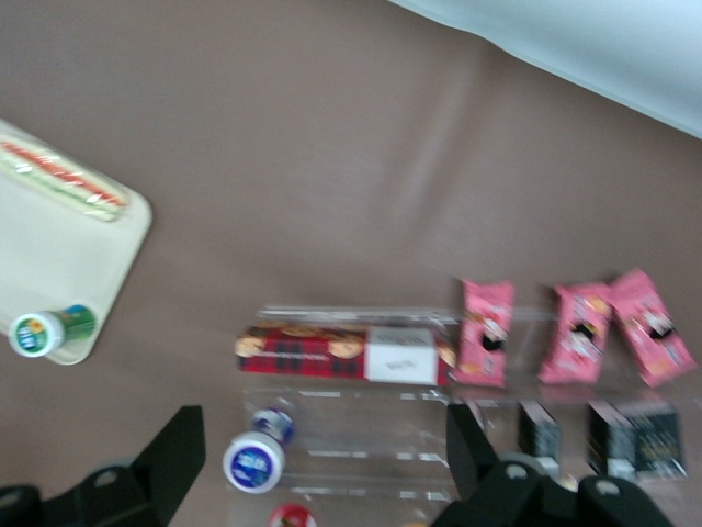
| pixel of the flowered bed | not in the image |
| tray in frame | yes |
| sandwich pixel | x=61, y=177 |
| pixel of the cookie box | x=341, y=351 |
